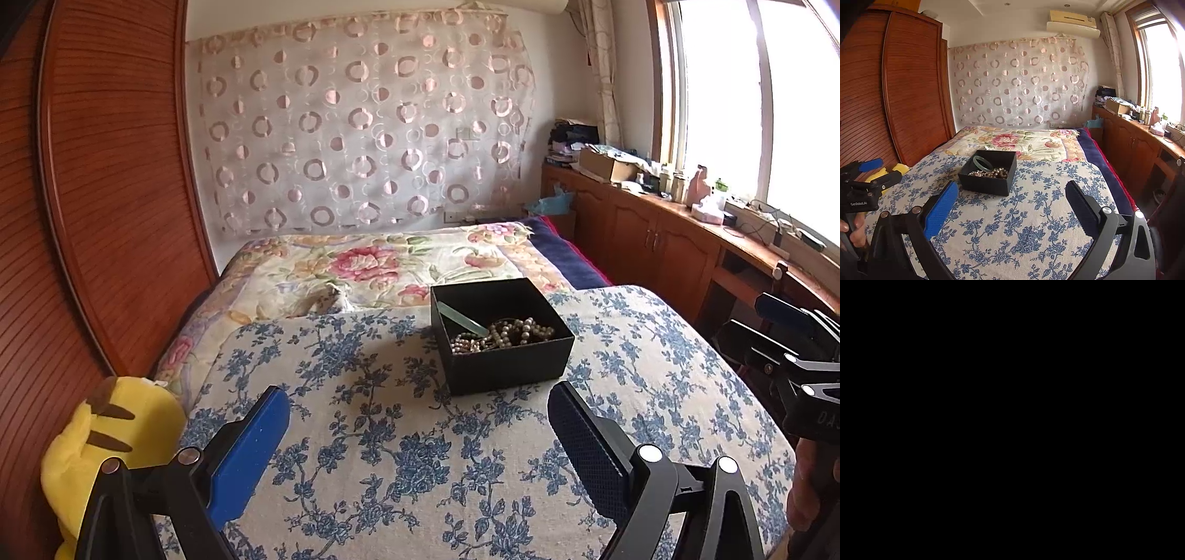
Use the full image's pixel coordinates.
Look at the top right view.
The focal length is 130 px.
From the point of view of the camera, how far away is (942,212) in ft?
0.247

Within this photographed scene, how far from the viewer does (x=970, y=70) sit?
1.928 m

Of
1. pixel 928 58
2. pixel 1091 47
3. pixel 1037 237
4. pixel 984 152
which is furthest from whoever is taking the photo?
pixel 1091 47

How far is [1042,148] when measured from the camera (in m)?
1.116

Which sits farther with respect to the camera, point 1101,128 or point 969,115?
point 969,115

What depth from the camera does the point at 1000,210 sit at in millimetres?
269

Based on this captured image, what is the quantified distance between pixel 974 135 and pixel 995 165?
105.9cm

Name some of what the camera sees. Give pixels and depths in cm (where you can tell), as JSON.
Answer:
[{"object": "green bangle", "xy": [982, 164]}, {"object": "wooden wardrobe", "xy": [905, 86], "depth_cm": 71.6}]

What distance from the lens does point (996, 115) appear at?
2.219 meters

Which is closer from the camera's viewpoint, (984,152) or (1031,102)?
(984,152)

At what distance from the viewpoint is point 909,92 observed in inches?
30.76

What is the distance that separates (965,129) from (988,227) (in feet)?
4.609

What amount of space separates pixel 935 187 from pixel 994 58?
211.6 centimetres

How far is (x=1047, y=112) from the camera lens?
207.4 centimetres

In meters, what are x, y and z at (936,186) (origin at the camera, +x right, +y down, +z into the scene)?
(-0.225, 0.123, 0.338)

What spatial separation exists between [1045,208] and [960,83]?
237.7cm

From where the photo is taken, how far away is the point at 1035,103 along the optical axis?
204.4 centimetres

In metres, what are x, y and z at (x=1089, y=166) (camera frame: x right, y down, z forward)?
(0.256, 0.070, 0.379)
